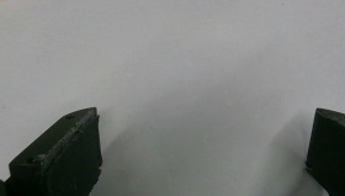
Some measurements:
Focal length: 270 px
The z-distance from the camera to the surface at <104, 163> is 111 mm.
The camera's distance to the surface at <339, 98> comes out to 122 mm.
As for the surface at <13, 36> and the surface at <338, 163>, the farther away is the surface at <13, 36>.
Looking through the camera, the surface at <150, 81> is about 129 mm away.
The estimated depth of the surface at <260, 75> from the camera is 129 mm.
The depth of the surface at <301, 0> is 152 mm.
As the crow flies, the surface at <150, 81> to the surface at <301, 0> is 100 mm.
